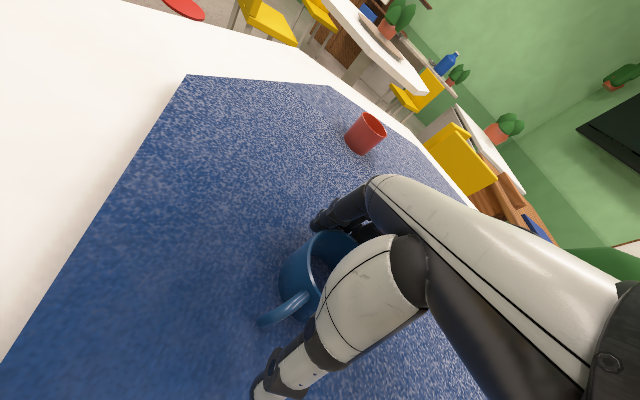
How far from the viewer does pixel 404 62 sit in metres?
2.40

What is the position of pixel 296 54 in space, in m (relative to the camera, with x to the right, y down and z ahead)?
(-0.076, -0.469, 0.733)

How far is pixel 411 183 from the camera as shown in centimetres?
13.2

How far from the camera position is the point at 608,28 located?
341.6cm

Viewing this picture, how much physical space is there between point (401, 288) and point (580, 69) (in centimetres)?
605.6

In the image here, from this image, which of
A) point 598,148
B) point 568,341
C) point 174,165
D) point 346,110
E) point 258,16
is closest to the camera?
point 568,341

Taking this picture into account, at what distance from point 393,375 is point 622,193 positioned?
437.4 centimetres

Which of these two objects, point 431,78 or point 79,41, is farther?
point 431,78

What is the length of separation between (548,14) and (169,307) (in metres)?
5.71

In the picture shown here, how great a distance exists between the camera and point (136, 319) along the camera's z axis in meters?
0.17

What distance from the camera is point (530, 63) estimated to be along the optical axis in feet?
12.74

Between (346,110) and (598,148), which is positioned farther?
(598,148)

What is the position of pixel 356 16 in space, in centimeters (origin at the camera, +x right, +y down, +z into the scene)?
(33.6, -169.1, 209.5)

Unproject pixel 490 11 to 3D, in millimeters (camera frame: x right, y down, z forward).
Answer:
(2722, -3009, 3630)

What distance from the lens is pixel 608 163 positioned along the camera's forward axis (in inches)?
121.10

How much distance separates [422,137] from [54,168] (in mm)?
4113

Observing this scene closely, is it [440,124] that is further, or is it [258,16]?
[440,124]

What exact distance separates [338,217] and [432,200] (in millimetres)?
117

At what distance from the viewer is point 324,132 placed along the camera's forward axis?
0.50 meters

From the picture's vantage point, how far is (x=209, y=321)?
0.646ft

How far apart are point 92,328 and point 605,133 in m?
4.94

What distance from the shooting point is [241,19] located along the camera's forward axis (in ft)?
7.80

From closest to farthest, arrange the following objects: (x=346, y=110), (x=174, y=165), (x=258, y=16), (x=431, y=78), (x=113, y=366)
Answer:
(x=113, y=366)
(x=174, y=165)
(x=346, y=110)
(x=258, y=16)
(x=431, y=78)
